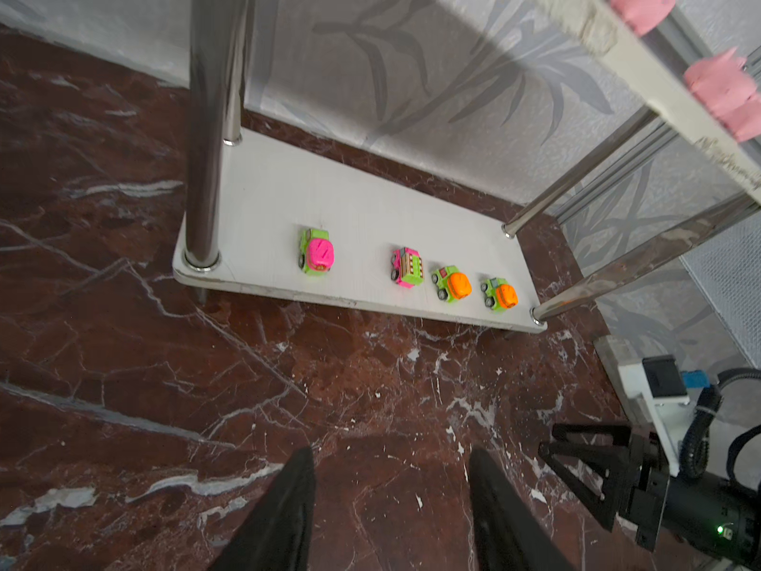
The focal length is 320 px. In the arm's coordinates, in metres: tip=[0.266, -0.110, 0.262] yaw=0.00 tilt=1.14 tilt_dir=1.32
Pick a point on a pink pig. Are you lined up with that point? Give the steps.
Pink pig: pixel (722, 86)
Spot straight below the gripper: (248, 507)
Error right in the picture ≈ 0.217 m
Error up in the picture ≈ 0.234 m
Picture right, in the arm's axes = (cos(yaw), sin(yaw)) = (cos(0.00), sin(0.00)) = (1.000, 0.000)
Picture up, in the arm's axes = (-sin(yaw), cos(yaw)) = (0.000, 1.000)
Move = error right · picture right + error up · picture up = 0.217 · (1.000, 0.000) + 0.234 · (0.000, 1.000) = (0.217, 0.234) m
Goal = tip + move = (0.266, -0.110) + (0.217, 0.234) = (0.483, 0.124) m
Distance to move = √(0.217² + 0.234²) = 0.319 m
Lined up (within 0.02 m)? 0.319 ≥ 0.02, so no
